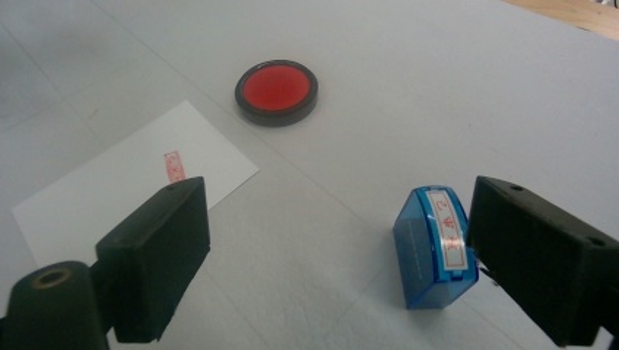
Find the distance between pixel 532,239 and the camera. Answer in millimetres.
70 mm

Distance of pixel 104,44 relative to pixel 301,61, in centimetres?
21.5 cm

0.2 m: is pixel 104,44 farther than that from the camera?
Yes

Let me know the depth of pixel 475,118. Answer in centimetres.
24.8 cm

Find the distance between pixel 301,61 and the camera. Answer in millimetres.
299 mm

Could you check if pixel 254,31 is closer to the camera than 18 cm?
No

